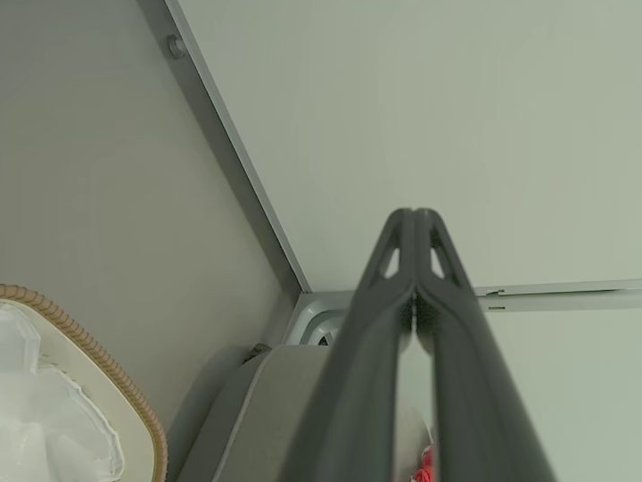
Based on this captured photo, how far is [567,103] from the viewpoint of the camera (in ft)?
2.024

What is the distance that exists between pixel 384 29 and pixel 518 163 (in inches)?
12.45

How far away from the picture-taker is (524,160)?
2.286 ft

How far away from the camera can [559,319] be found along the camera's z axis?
2.873 feet

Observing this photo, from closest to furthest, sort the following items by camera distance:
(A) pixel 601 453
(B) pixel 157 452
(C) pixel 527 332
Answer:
(B) pixel 157 452, (C) pixel 527 332, (A) pixel 601 453

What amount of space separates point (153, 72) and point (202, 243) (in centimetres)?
30.9

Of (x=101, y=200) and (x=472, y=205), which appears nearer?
(x=101, y=200)

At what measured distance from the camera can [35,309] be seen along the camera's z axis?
1.316ft

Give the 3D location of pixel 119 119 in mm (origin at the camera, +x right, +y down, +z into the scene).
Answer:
(-303, -187, 710)

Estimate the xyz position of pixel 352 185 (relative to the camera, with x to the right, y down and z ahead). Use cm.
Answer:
(6.2, -10.7, 82.1)

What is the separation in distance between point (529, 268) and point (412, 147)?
360 millimetres

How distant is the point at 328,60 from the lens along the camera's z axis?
0.685m

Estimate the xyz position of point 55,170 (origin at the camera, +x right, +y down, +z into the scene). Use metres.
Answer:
(-0.336, -0.091, 0.609)

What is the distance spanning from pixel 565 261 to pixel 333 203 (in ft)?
1.578

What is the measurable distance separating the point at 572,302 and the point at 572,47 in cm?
52.6

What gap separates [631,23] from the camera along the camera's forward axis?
1.701 feet

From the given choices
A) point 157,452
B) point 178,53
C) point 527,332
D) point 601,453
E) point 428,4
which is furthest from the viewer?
point 601,453

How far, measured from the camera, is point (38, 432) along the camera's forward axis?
480mm

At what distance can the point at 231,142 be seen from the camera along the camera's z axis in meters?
0.874

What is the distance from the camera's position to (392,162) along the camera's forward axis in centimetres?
77.0

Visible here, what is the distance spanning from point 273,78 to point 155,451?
1.818 feet

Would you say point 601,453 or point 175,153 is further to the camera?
point 601,453

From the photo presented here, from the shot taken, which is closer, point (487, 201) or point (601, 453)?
point (487, 201)
